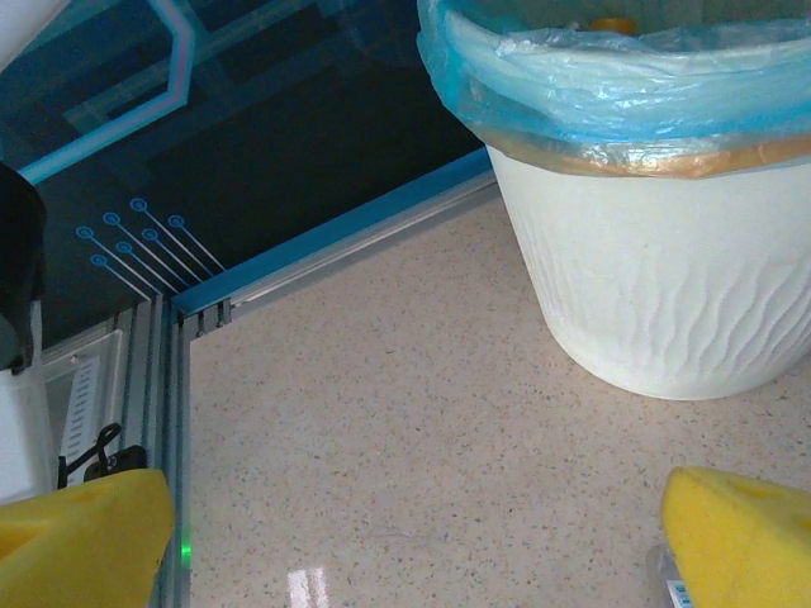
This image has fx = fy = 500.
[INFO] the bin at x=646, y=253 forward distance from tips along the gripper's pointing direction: 147 millimetres
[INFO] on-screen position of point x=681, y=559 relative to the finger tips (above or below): below
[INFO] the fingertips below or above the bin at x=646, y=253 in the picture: below
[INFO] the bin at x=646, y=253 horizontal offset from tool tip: right 108 millimetres
